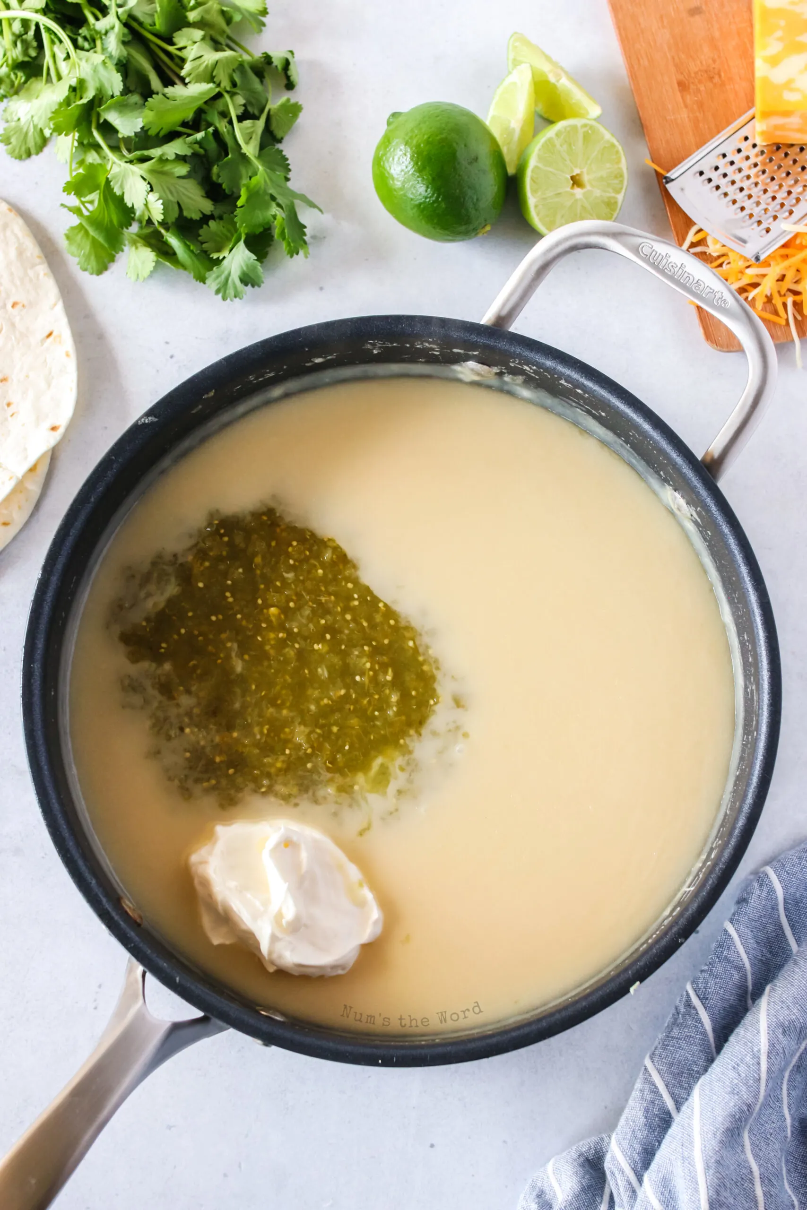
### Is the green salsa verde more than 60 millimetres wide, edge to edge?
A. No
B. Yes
B.

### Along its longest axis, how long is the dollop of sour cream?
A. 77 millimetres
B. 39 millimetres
A.

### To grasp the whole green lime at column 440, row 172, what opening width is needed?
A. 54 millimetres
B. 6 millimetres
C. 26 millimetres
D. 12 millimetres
A.

